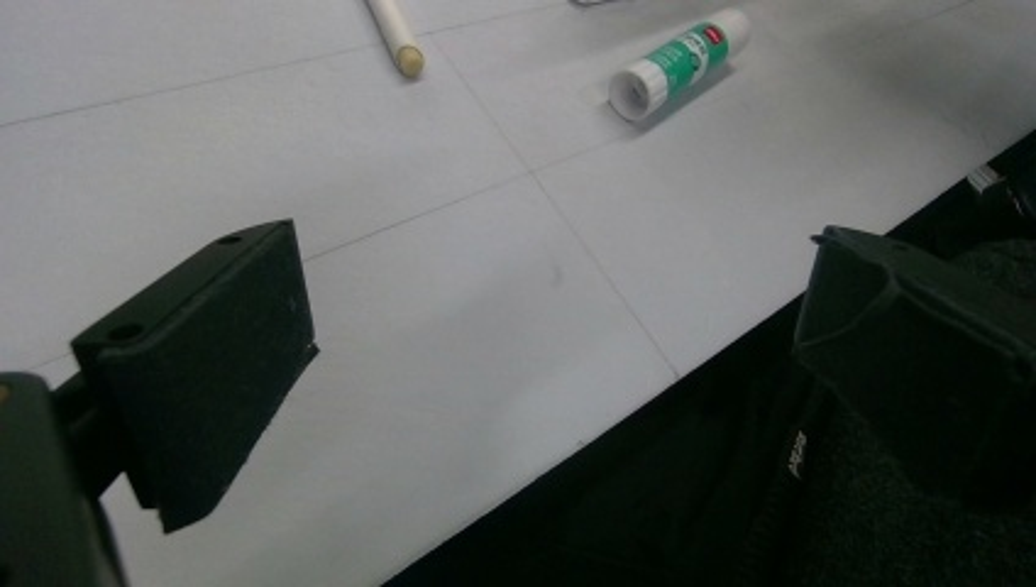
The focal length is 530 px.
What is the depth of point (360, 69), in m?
0.238
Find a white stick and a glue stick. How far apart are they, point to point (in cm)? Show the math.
White stick: pixel (401, 42), depth ~ 23.6 cm
Glue stick: pixel (678, 64), depth ~ 25.6 cm
Offset in the image plane ~ 12.9 cm
Depth offset = 25.6 - 23.6 = 2.0 cm
Straight-line distance = sqrt(offset in the image plane**2 + depth offset**2) = sqrt(12.9**2 + 2.0**2) = 13.1 cm
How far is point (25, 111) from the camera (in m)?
0.190
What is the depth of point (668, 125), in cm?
27.0
